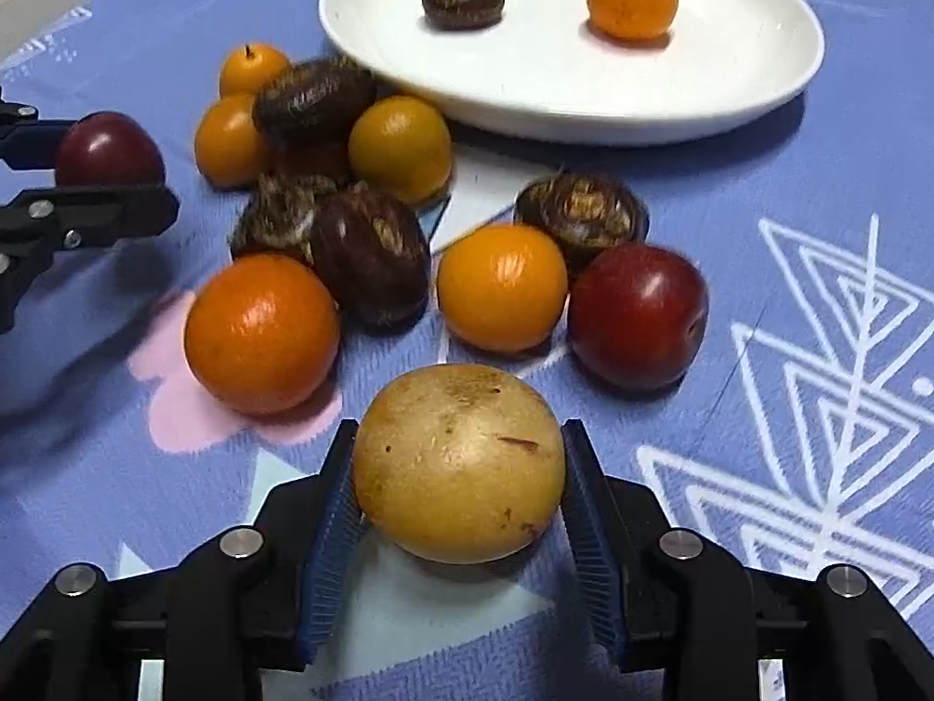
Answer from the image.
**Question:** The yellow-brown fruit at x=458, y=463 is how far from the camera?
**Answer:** around 96 millimeters

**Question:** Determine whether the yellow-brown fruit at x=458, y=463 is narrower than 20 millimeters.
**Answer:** nope

